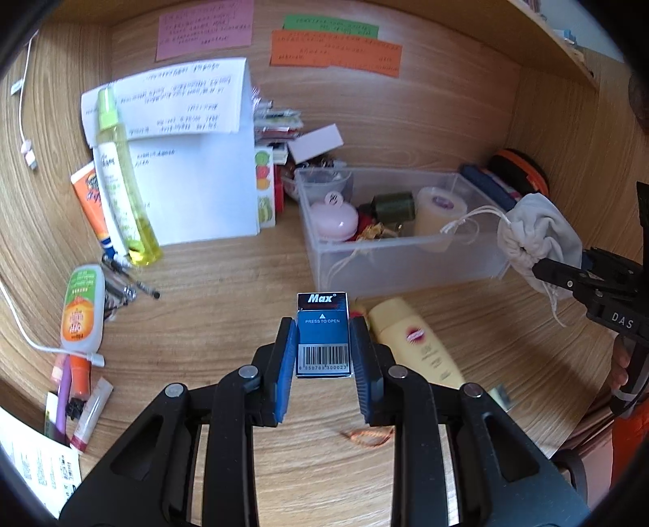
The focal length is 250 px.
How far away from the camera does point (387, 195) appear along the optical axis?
31.5 cm

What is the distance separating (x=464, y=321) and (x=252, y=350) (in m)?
0.21

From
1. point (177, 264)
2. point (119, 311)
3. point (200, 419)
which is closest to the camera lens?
point (200, 419)

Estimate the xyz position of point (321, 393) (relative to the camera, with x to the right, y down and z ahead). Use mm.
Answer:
(-2, 98, 168)

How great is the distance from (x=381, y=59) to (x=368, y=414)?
43.9 centimetres

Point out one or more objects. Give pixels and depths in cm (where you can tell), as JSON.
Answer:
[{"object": "small blue Max box", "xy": [323, 336], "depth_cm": 11.8}, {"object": "clear plastic bin", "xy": [405, 259]}]

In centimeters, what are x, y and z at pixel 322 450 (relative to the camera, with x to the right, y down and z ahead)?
(-0.1, 12.8, 13.4)

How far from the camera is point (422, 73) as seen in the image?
12.33 inches

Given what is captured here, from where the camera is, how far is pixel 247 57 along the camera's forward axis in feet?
0.83

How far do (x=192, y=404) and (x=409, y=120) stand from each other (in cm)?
47.3

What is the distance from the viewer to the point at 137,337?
0.592 feet

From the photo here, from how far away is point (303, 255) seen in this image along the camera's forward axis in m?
0.28

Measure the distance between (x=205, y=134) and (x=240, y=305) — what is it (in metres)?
0.18

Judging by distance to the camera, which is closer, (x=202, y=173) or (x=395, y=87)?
(x=202, y=173)

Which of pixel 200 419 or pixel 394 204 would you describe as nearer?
pixel 200 419

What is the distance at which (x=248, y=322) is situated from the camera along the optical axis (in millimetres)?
212

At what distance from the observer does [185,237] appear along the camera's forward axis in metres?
0.29

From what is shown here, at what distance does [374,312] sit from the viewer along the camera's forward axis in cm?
20.6
